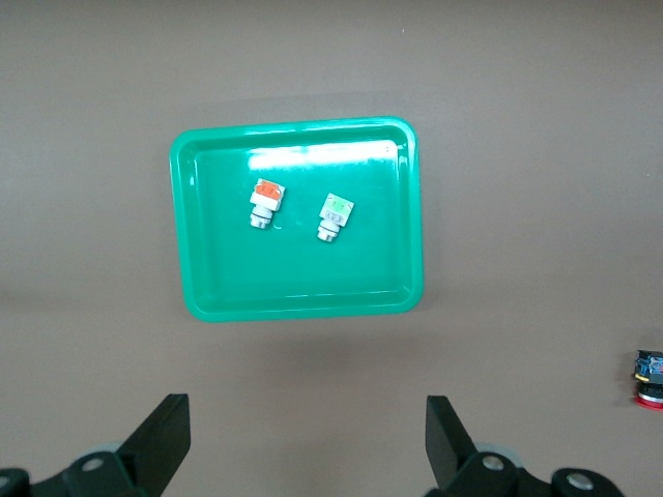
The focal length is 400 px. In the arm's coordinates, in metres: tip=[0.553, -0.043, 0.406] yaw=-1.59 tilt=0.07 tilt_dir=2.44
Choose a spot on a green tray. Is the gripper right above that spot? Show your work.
Green tray: at (192, 229)
Going straight down, the gripper lands at: (340, 255)
Offset right in the picture ≈ -0.204 m
Offset up in the picture ≈ 0.044 m
Picture right, in the arm's axes = (cos(yaw), sin(yaw)) = (cos(-1.59), sin(-1.59)) = (-0.019, -1.000)
Picture up, in the arm's axes = (-sin(yaw), cos(yaw)) = (1.000, -0.019)
Move = offset right × picture right + offset up × picture up = -0.204 × (-0.019, -1.000) + 0.044 × (1.000, -0.019) = (0.048, 0.203) m
Goal = tip + move = (0.553, -0.043) + (0.048, 0.203) = (0.601, 0.160) m
Distance to move = √(0.048² + 0.203²) = 0.209 m
Lined up (within 0.02 m)? 0.209 ≥ 0.02, so no
